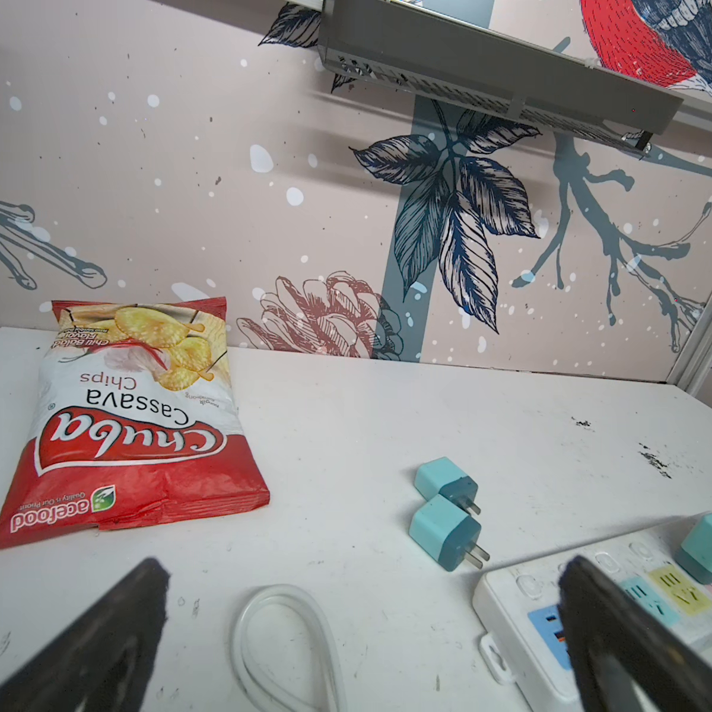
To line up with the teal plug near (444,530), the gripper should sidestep right.
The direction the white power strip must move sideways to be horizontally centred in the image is left.
